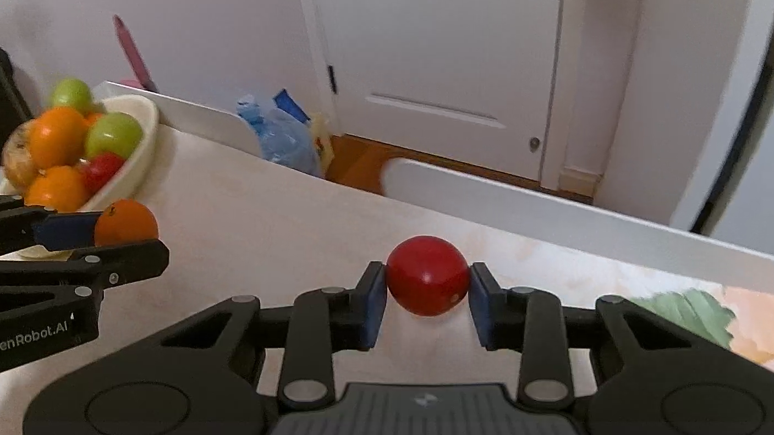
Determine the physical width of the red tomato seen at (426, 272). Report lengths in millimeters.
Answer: 28 millimeters.
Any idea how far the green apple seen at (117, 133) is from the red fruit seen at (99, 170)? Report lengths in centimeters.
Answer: 3.7 centimeters.
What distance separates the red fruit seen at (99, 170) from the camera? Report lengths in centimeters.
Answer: 22.3 centimeters.
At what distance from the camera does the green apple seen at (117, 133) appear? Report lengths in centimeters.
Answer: 24.6 centimeters.
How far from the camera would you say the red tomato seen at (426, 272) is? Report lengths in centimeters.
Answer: 13.1 centimeters.
